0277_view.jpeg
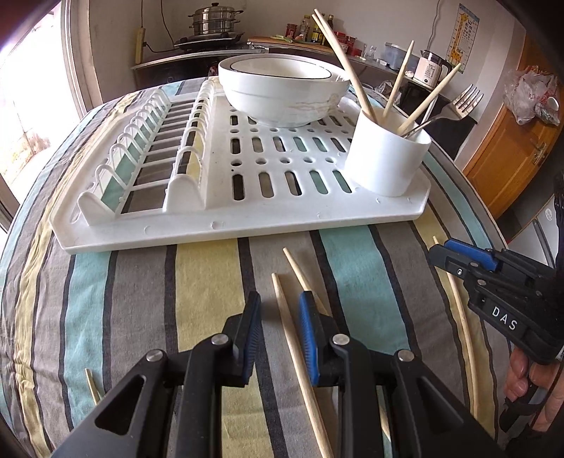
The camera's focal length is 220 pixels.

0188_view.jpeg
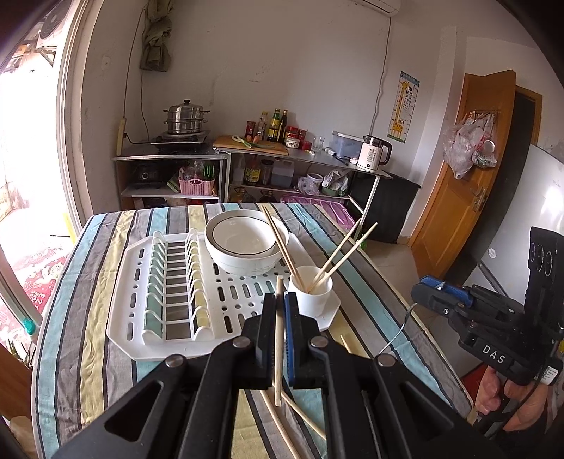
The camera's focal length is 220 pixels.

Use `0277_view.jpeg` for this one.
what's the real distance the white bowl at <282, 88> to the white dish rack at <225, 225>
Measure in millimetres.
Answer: 134
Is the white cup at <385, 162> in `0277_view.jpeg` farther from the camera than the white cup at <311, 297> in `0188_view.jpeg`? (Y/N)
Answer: N
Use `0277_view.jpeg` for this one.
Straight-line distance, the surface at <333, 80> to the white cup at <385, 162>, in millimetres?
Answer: 118
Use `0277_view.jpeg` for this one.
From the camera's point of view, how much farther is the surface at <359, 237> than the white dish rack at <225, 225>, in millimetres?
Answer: 21
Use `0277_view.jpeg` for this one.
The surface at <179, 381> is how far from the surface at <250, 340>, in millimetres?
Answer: 35
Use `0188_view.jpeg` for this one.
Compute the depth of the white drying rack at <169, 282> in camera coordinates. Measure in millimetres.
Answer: 350
